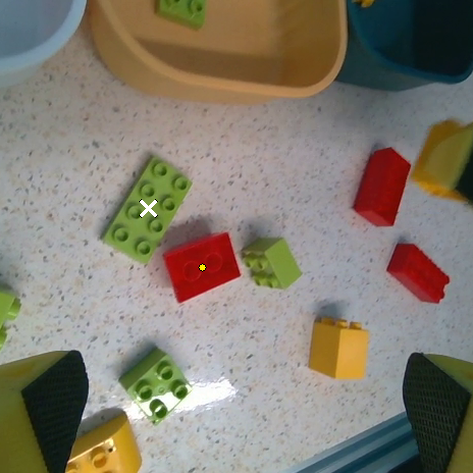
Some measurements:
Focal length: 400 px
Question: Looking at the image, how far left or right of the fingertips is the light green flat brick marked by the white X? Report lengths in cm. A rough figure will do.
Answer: left: 6cm

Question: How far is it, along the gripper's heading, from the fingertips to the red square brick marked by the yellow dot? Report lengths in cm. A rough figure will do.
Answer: 15cm

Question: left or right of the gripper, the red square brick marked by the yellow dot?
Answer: left

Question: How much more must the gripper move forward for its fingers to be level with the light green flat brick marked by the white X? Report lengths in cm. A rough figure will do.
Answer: 16cm

